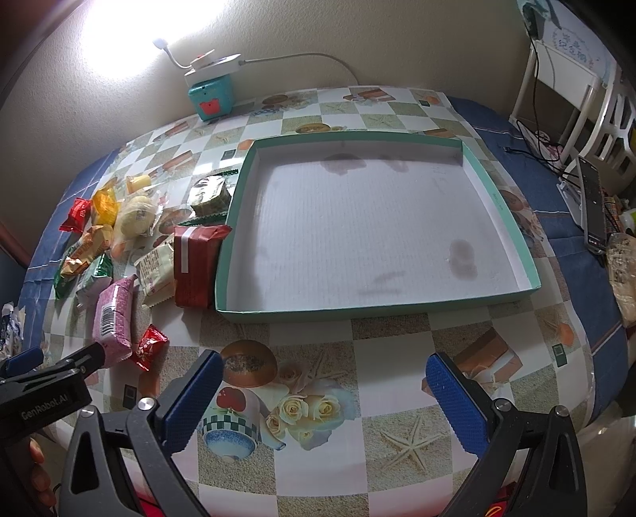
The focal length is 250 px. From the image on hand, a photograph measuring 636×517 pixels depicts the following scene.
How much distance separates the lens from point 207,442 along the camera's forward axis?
0.480ft

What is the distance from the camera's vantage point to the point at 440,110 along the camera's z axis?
13.98 inches

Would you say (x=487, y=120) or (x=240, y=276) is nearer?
(x=240, y=276)

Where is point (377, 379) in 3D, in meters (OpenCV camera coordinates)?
(0.041, 0.074, 0.168)

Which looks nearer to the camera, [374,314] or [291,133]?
[374,314]

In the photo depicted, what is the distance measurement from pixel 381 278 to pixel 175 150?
0.419 metres

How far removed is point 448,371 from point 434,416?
0.315 feet

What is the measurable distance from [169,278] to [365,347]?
0.614ft

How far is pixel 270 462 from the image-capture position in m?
0.140

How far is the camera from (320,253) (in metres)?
0.219

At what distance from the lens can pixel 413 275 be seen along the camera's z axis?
20.4 centimetres

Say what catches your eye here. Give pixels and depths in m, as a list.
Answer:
- bare green-rimmed tray [501,207]: 0.210 m

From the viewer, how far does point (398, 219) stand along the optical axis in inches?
9.15

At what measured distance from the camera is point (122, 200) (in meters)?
0.301

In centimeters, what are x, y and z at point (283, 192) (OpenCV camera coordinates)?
(-4.3, -9.7, 25.7)

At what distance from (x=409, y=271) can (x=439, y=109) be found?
1.296 feet

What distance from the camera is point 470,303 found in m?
0.171

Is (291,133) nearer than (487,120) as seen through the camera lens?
Yes
